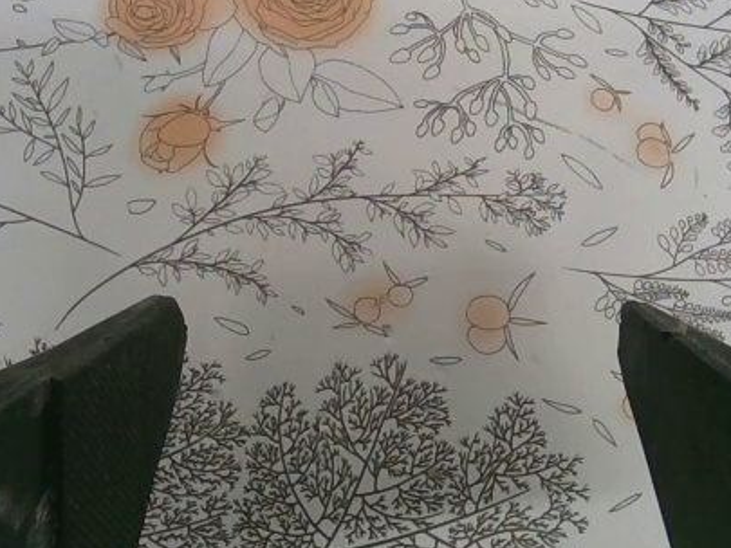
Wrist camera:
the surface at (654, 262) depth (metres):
0.184
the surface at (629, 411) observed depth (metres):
0.176
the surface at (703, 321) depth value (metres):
0.182
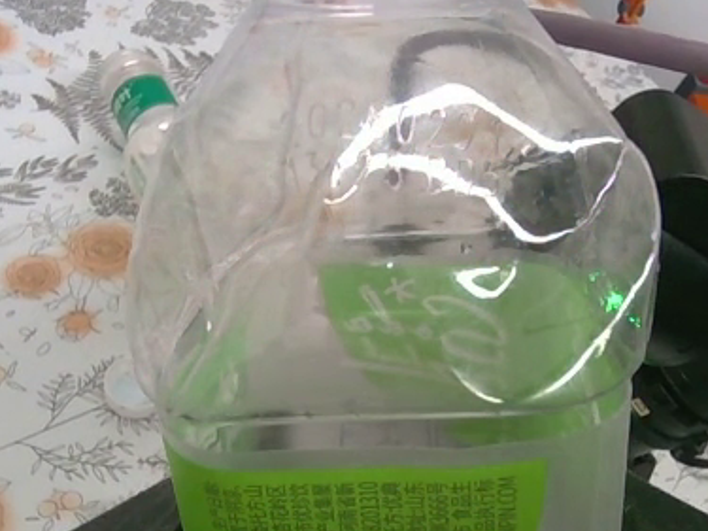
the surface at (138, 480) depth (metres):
0.360
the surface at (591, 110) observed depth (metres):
0.083
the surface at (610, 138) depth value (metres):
0.082
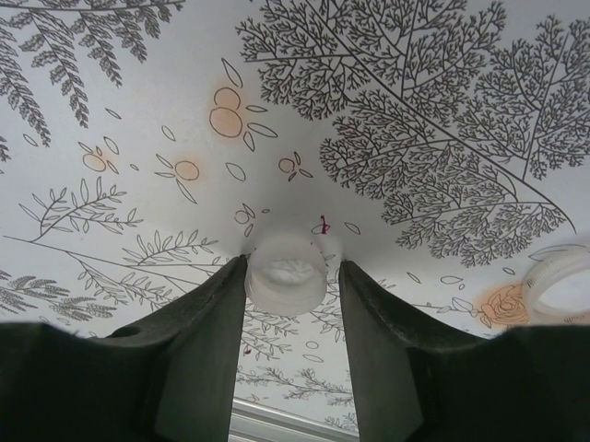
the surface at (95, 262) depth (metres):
0.159
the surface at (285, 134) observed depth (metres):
0.118
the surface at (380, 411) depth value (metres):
0.077
